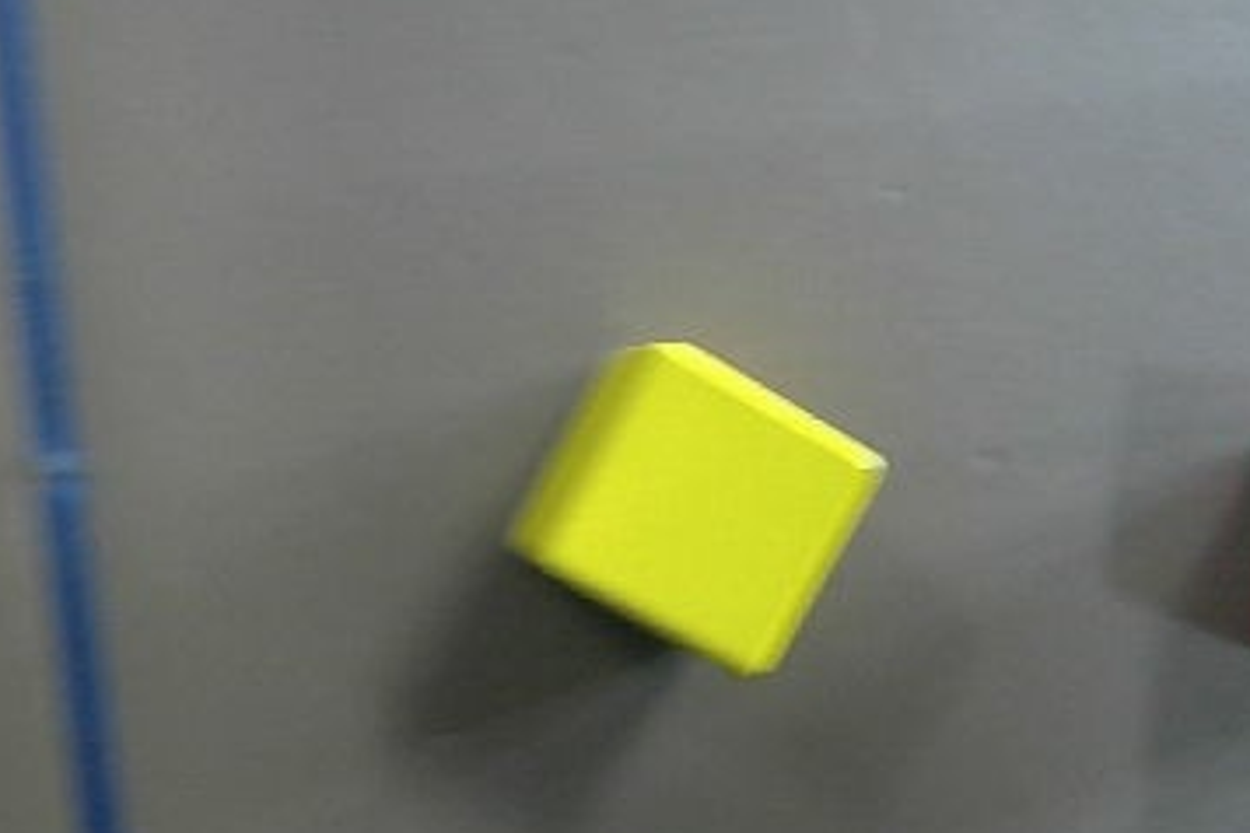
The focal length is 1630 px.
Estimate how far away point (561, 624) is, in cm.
32.4
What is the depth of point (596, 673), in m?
0.325
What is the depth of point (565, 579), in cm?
29.4
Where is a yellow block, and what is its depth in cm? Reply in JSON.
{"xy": [691, 505], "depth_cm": 29.2}
